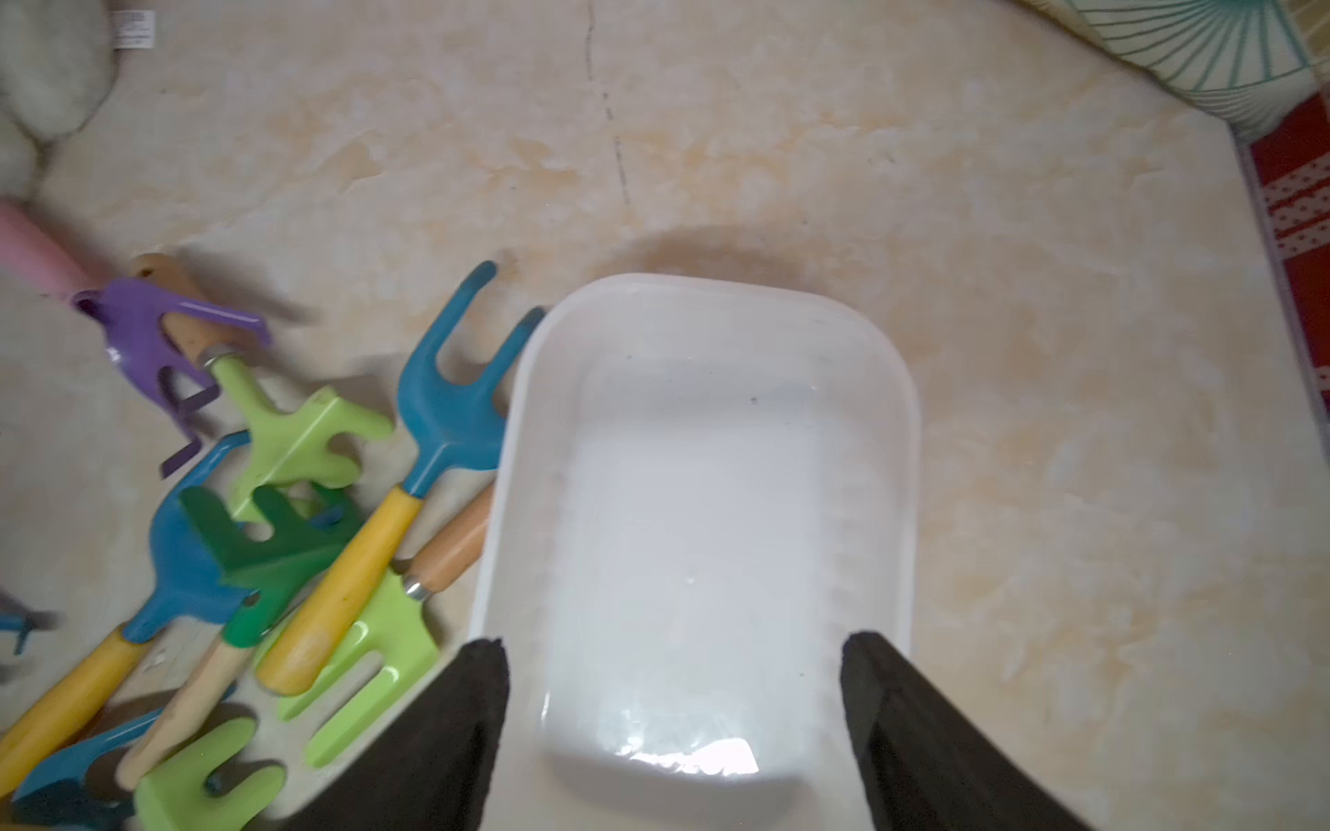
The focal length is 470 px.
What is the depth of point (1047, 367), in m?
0.251
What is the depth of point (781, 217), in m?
0.271
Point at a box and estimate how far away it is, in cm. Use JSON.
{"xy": [704, 503], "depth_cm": 24.3}
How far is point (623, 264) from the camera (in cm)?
27.2
